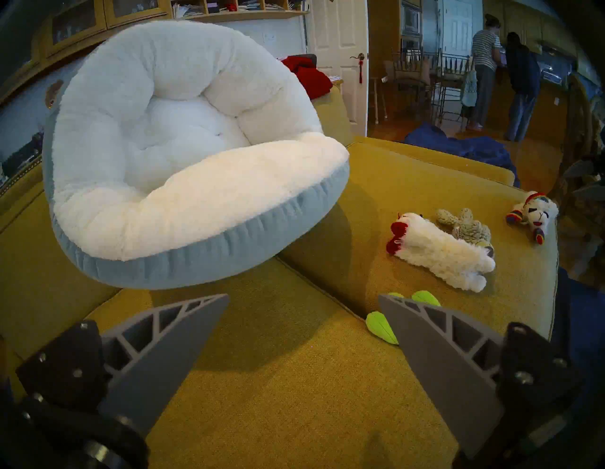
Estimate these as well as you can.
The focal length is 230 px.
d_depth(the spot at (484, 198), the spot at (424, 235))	0.161 m
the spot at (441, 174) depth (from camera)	0.589 m
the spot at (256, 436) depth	0.211 m
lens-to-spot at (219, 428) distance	0.218 m
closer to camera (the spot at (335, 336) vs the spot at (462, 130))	the spot at (335, 336)
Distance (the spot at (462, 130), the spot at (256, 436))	3.639 m
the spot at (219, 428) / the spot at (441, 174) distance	0.704 m
